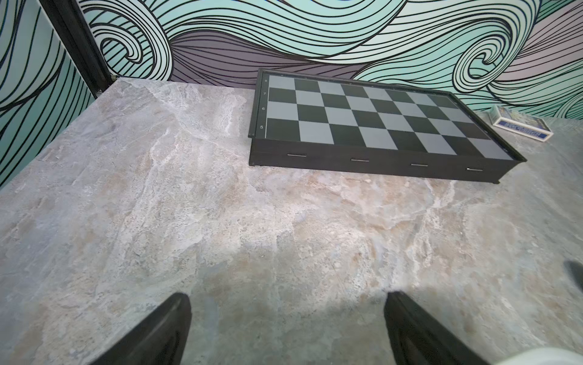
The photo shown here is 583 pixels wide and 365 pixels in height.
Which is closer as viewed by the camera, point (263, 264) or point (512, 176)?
point (263, 264)

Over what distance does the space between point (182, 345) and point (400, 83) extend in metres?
0.514

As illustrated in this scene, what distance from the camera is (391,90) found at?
1.163ft

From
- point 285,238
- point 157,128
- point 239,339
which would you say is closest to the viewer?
point 239,339

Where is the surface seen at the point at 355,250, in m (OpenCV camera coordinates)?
(0.065, 0.060, 0.200)

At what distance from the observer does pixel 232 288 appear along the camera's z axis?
0.544 ft

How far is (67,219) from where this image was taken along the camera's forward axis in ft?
0.615

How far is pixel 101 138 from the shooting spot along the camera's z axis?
260 millimetres

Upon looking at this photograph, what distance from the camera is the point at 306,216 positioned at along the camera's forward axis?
8.57 inches

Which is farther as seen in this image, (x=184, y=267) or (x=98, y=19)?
(x=98, y=19)

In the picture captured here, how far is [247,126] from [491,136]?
356 mm

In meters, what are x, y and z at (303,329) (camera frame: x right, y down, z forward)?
(0.011, 0.102, 0.154)

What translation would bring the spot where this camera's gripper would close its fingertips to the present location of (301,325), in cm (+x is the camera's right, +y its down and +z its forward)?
(1.0, 4.9, 6.0)

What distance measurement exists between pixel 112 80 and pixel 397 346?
0.531 meters

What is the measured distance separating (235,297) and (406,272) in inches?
6.16

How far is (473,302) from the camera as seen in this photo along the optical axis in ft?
0.597

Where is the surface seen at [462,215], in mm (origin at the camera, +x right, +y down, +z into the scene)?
(211, 34, 247)

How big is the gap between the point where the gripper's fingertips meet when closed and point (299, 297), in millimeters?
81

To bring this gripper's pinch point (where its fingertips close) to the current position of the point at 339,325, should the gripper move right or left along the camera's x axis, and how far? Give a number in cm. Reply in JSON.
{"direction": "right", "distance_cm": 4.0}

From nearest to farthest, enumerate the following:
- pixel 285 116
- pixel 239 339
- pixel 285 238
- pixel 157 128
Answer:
pixel 239 339 < pixel 285 238 < pixel 285 116 < pixel 157 128

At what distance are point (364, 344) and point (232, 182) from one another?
0.612ft

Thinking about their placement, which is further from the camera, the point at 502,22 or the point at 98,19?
the point at 502,22

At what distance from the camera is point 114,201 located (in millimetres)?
204

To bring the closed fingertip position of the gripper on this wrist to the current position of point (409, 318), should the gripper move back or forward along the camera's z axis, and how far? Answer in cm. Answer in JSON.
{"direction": "back", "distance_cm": 1.9}

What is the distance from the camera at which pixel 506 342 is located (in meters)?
0.165

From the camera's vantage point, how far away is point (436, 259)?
0.672 feet

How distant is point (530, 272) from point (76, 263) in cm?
42.3
